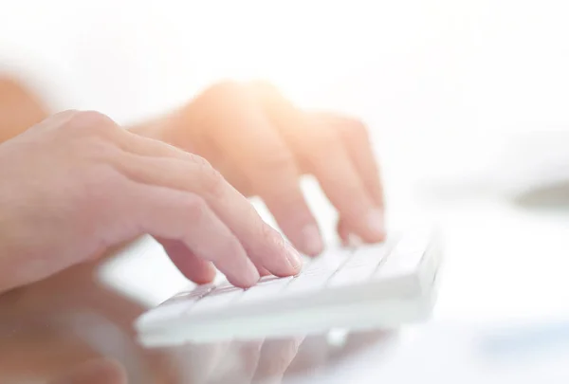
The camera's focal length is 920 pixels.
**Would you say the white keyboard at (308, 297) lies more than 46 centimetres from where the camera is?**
no

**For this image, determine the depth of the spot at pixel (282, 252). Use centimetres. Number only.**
42.7

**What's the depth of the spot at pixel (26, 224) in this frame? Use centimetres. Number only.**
40.8

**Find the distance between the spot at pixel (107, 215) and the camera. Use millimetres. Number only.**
411

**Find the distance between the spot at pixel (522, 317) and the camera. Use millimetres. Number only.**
372

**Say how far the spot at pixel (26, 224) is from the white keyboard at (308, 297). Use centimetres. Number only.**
13.4

